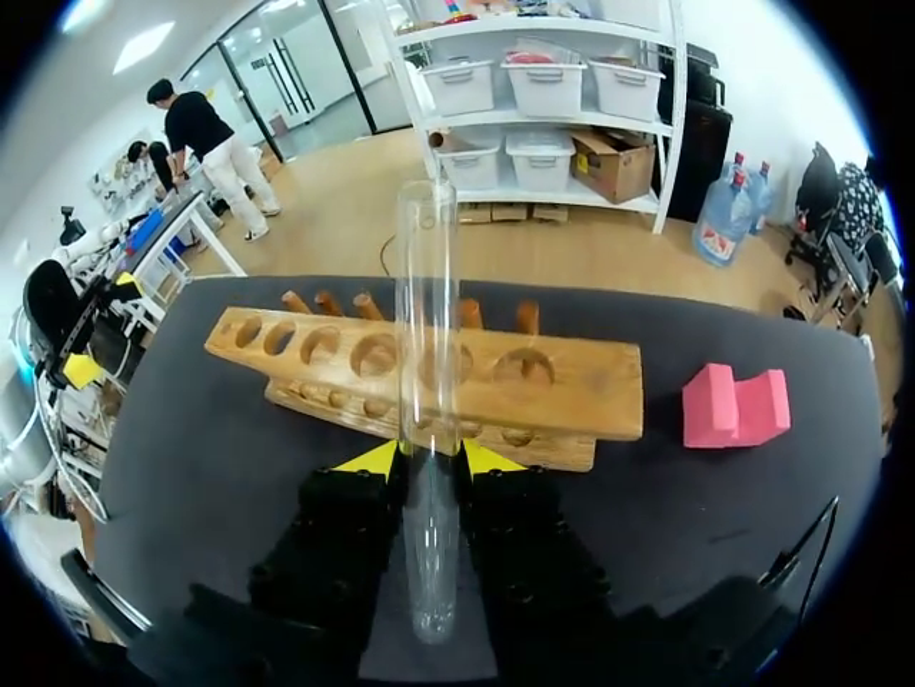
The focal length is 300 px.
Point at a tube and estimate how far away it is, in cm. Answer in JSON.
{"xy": [423, 508], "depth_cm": 9.7}
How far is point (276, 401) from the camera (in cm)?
21.3
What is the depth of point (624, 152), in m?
0.896
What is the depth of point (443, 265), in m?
0.120
